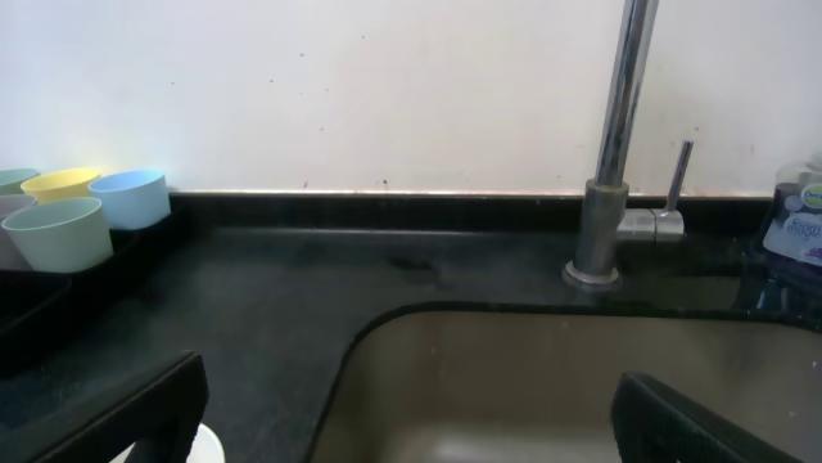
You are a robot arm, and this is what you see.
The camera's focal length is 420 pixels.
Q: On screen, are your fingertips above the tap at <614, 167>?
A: No.
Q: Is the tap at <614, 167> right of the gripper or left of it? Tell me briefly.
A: Horizontally, the tap at <614, 167> is offset from the gripper to the right.
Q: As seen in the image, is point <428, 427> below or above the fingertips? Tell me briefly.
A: Point <428, 427> appears below the fingertips in the image.
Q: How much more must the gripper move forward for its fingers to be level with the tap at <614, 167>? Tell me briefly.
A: The axial distance from the jaws to the tap at <614, 167> is 31.1 centimeters.
